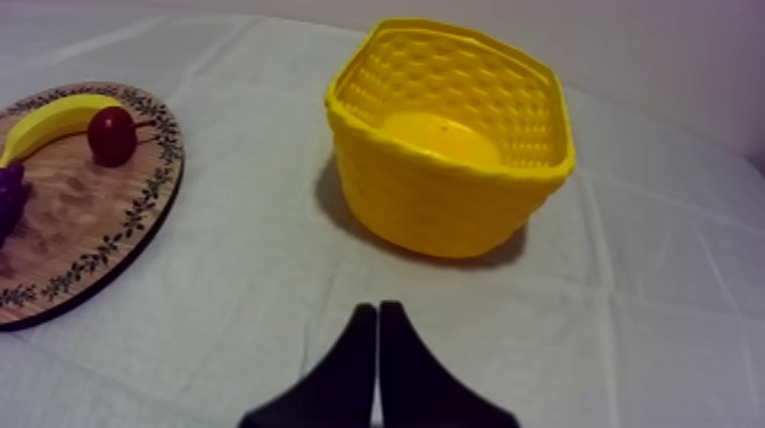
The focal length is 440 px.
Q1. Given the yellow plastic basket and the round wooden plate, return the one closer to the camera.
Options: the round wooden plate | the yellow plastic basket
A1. the round wooden plate

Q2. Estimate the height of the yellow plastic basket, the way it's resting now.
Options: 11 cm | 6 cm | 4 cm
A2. 11 cm

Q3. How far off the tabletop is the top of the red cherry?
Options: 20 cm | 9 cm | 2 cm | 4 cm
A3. 4 cm

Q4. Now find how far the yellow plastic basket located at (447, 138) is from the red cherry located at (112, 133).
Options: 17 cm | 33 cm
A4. 33 cm

